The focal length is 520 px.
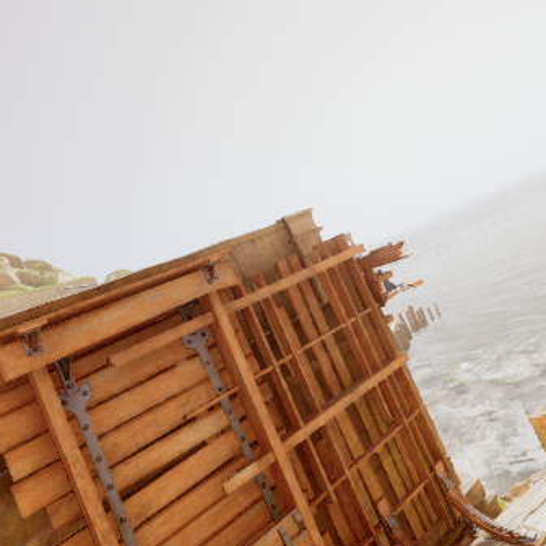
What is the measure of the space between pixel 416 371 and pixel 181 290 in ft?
87.2

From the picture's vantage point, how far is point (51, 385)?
222 inches

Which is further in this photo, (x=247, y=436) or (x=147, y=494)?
(x=247, y=436)

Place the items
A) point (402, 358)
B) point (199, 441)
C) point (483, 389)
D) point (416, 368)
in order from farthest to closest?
point (416, 368)
point (483, 389)
point (402, 358)
point (199, 441)

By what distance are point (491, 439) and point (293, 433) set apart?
12805mm

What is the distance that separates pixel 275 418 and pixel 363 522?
189 cm

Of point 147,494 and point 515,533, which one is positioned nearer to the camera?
point 147,494

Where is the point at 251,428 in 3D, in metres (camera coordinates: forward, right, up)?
(6.91, -0.22, -1.93)

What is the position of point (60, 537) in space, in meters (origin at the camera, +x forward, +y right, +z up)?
(5.80, -2.05, -2.58)

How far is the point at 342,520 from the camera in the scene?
287 inches

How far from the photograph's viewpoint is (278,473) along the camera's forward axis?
22.1 feet

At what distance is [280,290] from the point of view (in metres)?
7.36

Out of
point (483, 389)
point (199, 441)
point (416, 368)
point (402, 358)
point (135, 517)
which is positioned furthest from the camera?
point (416, 368)

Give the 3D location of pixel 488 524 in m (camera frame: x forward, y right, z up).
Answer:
(7.60, 3.15, -3.61)

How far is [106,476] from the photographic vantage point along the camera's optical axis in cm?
596

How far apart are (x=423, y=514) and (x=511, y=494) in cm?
259

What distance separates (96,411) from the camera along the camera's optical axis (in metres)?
6.07

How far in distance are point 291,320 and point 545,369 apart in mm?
16202

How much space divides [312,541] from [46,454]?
10.5 ft

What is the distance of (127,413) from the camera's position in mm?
6222

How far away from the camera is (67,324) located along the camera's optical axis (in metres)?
5.71

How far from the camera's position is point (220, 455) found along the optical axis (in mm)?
6631
